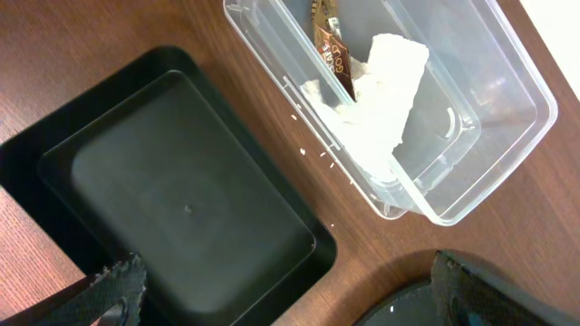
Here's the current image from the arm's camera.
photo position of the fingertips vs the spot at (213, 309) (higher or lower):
higher
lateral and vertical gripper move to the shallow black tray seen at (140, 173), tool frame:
left: 15.3 cm / down: 6.7 cm
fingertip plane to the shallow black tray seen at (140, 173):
19.2 cm
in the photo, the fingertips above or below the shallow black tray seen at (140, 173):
below
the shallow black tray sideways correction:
left: 15.3 cm
